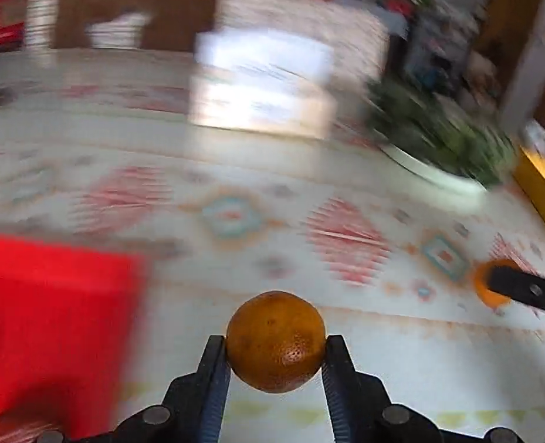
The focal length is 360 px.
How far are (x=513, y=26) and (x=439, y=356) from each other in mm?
3831

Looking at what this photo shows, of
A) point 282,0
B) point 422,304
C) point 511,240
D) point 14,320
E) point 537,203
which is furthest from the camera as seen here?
point 282,0

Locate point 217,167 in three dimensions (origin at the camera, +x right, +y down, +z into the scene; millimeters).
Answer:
(-49, -49, 323)

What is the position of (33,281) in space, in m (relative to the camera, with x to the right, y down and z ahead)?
(-0.152, 0.035, 0.191)

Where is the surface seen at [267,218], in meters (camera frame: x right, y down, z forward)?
(-0.004, -0.002, 0.281)

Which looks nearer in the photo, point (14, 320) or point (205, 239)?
point (14, 320)

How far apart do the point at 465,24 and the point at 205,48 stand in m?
3.936

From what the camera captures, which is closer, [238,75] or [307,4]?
[238,75]

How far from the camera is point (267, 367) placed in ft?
0.353

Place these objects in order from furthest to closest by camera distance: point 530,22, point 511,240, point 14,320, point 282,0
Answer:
point 530,22 > point 282,0 > point 511,240 > point 14,320

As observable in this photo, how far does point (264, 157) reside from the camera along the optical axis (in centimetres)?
35.0

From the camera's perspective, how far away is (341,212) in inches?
12.07

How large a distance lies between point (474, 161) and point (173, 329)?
34.4 centimetres

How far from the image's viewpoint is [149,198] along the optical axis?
27.5cm

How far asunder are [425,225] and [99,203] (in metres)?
0.284

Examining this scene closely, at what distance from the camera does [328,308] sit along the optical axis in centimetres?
22.5

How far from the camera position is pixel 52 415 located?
0.120 meters

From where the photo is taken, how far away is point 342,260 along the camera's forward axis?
0.857ft

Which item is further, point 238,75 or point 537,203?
point 537,203

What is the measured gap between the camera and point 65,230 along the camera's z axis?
0.763 ft

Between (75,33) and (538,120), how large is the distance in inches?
115.91

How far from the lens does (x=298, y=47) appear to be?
362 mm

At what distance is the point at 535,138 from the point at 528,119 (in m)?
2.396
